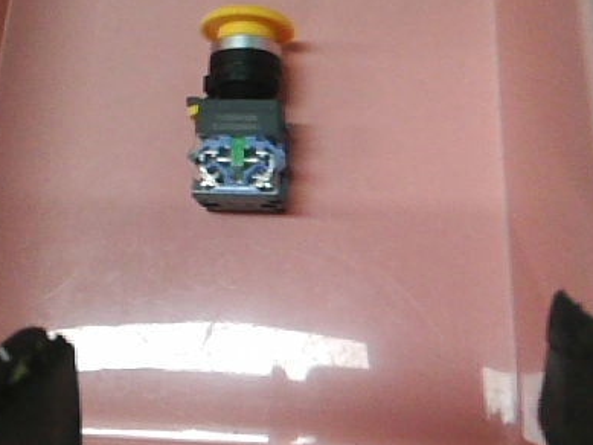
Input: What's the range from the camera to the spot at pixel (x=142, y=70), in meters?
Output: 0.328 m
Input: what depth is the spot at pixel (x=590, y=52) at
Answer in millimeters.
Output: 209 mm
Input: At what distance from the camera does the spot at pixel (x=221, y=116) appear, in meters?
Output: 0.285 m
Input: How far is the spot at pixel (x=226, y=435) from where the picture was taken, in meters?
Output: 0.283 m
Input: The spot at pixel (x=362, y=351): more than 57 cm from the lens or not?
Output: Nope
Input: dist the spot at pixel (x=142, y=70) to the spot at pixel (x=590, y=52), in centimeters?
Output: 19.2 cm
